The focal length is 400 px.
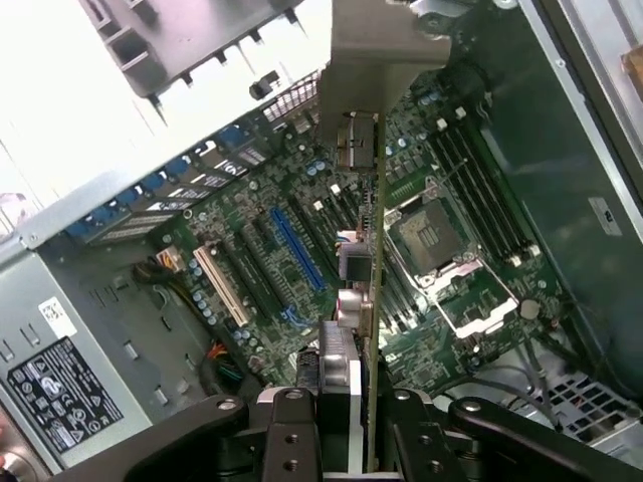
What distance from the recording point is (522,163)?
0.337 metres

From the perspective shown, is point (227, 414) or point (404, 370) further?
point (404, 370)

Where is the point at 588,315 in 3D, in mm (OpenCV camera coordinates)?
(256, 67, 374)

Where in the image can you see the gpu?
(369,271)

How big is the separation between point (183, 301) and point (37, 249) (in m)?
0.158

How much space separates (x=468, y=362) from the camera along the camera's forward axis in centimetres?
39.6

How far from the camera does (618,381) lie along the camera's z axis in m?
0.386

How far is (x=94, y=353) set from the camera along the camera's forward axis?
0.248 m

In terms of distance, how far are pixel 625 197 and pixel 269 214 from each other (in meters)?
0.276

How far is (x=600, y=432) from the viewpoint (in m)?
0.330

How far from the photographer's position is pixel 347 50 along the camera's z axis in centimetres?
8.1

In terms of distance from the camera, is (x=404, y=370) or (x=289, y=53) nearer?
(x=289, y=53)

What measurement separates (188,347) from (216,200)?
140 millimetres

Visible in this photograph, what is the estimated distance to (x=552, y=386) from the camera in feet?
1.336

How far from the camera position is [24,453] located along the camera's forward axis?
252 millimetres

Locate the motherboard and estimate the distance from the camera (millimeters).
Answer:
(251,236), 386 millimeters

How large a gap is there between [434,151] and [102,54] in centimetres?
33.9

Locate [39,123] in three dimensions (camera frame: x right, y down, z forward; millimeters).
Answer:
(-282, -123, 393)

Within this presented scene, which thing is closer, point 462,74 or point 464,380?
point 462,74
